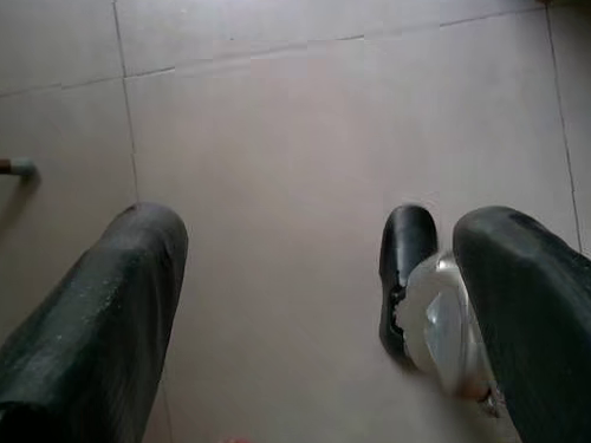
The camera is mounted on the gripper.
1. Along the camera's depth axis, how much farther is the spot at pixel (x=258, y=193) than the spot at pixel (x=125, y=239)?
Depth difference is 59.6 cm.
2. how far away is the spot at pixel (x=240, y=437) from the camera in this shot
I'd say 68.8 cm.
3. how far away is the spot at pixel (x=541, y=148) from the spot at pixel (x=458, y=196)
~13.0 cm
4. Checking: how far is the spot at pixel (x=458, y=196) from my camera right now?
65.5 cm or so.
5. How far away does the spot at pixel (x=357, y=354) sit from the point where this was shot?
The camera is 66.9 cm from the spot at pixel (x=357, y=354).
6. The spot at pixel (x=364, y=326) — depth?
Looks like 66.8 cm.
7. For the log: distance between the spot at pixel (x=240, y=437) and the spot at pixel (x=125, y=239)?
About 68.3 cm, straight-line.
